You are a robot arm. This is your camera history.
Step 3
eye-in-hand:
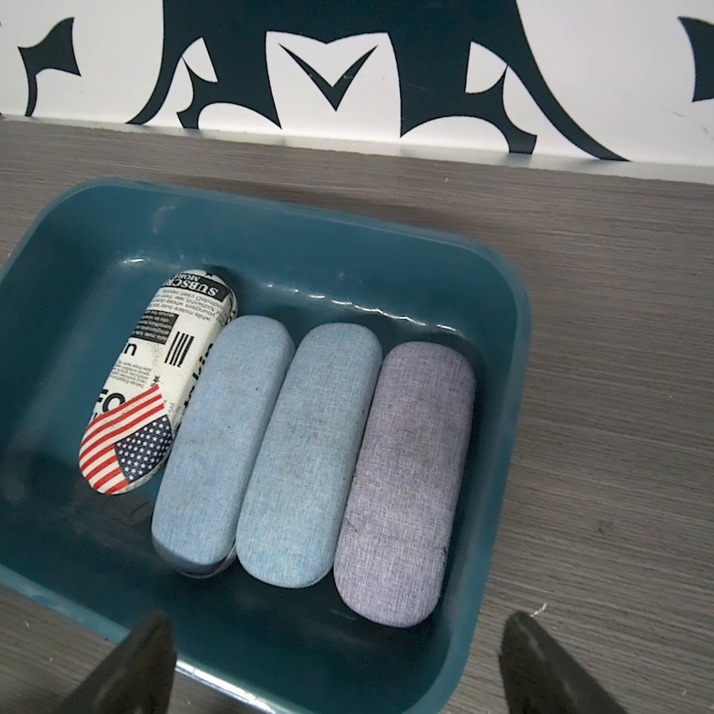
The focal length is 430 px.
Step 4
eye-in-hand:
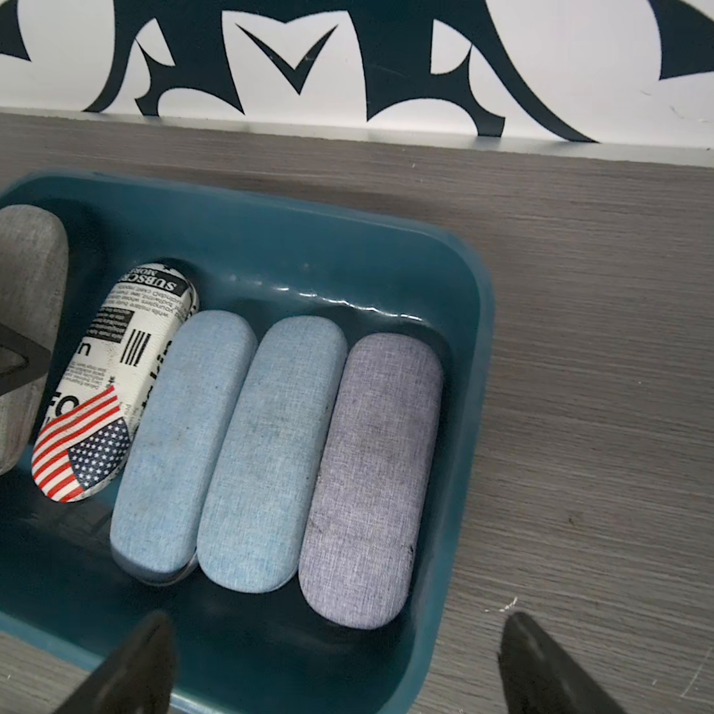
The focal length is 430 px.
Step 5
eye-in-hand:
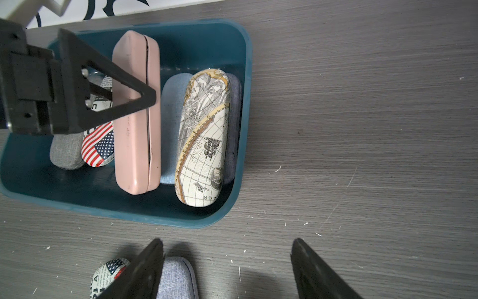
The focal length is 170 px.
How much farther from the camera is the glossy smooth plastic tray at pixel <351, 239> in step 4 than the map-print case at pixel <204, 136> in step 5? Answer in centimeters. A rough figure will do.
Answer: 7
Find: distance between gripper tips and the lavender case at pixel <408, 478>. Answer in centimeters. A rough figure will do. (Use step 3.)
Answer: 15
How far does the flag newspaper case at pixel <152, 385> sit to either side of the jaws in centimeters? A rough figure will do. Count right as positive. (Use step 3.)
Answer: -13
